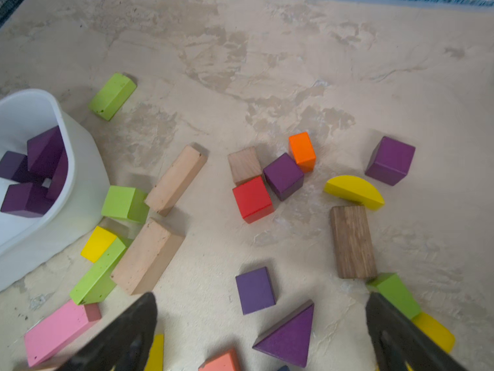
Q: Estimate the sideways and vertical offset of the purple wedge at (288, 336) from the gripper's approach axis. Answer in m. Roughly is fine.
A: Right 0.02 metres, down 0.09 metres.
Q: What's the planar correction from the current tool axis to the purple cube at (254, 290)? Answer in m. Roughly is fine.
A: Left 0.01 metres, down 0.08 metres.
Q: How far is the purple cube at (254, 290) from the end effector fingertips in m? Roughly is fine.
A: 0.11 metres.
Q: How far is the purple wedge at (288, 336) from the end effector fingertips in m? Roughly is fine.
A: 0.10 metres.
